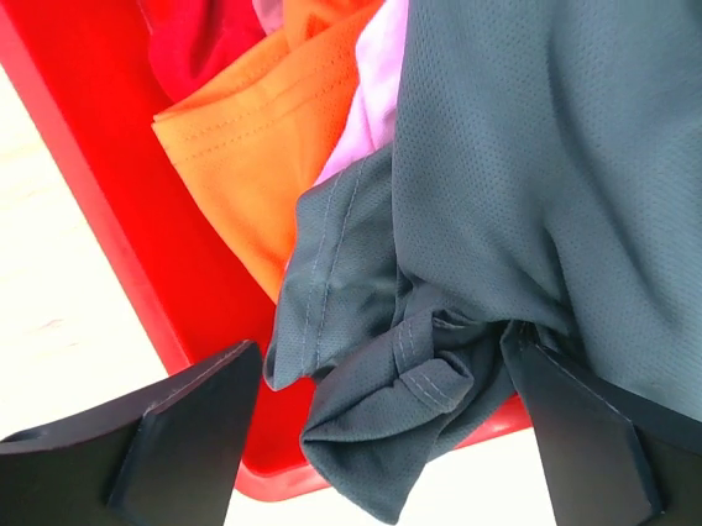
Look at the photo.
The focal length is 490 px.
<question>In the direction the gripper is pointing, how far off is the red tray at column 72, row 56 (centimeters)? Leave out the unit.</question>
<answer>10.1</answer>
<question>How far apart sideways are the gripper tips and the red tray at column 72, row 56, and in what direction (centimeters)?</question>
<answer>11.9 to the left</answer>
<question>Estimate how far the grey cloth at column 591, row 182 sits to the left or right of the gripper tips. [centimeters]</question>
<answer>5.0 to the right</answer>
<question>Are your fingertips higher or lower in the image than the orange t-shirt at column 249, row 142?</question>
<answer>lower</answer>
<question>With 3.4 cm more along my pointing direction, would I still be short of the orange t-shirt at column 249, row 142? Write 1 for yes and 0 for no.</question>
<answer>1</answer>
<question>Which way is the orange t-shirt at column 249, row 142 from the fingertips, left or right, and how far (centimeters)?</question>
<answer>5.4 to the left</answer>
